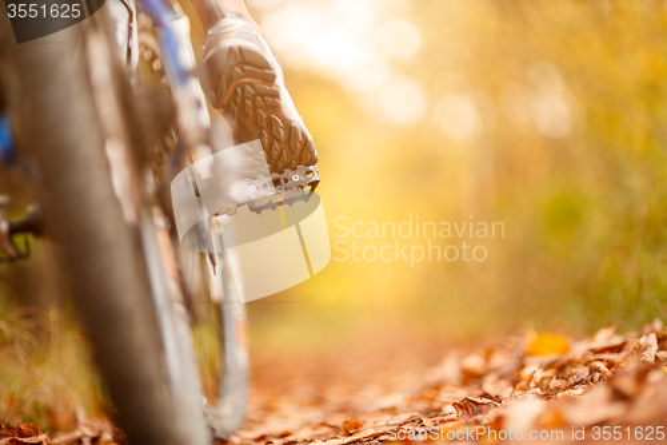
Which is further into the scene, the fallen leaf at (547,345) or the shoe? fallen leaf
